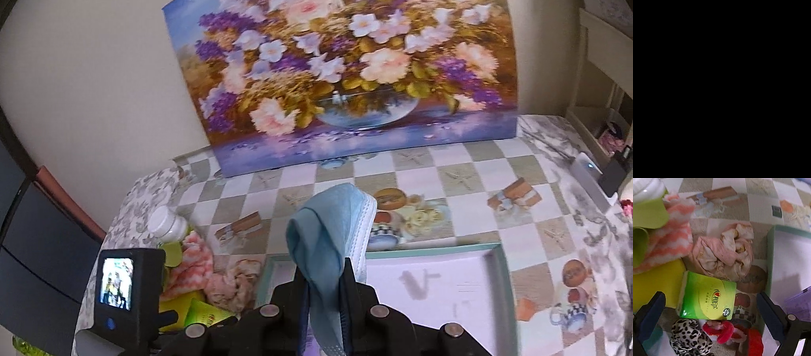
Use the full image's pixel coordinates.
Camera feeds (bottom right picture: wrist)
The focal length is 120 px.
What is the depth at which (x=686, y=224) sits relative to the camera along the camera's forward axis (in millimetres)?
139

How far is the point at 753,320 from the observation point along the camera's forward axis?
15.2 cm

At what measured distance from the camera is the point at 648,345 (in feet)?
0.31

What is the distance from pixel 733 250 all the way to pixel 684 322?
0.327 feet

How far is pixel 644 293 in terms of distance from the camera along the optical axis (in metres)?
0.12

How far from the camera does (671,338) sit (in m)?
0.13

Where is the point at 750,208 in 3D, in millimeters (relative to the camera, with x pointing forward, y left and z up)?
(180, -51, 99)

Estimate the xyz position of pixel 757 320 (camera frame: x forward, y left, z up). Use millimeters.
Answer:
(152, -52, -78)

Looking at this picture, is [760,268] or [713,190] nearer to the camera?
[760,268]

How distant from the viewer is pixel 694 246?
144 millimetres

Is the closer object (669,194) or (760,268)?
(669,194)

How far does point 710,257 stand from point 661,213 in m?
0.08

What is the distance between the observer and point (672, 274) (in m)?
0.13

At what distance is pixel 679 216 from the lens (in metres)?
0.10

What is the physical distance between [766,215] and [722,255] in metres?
0.11

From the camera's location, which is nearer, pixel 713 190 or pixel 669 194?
pixel 669 194

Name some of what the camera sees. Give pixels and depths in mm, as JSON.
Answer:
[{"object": "purple pack", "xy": [804, 301], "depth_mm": 122}, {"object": "leopard-print scrunchie", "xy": [691, 343], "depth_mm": 100}, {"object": "tray", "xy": [806, 259], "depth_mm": 165}, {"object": "crumpled pink cloth", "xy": [727, 251], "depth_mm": 138}, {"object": "white bottle", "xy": [641, 184], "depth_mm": 83}, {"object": "green tissue pack", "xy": [707, 297], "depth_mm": 117}]

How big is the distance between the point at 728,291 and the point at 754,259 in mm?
64
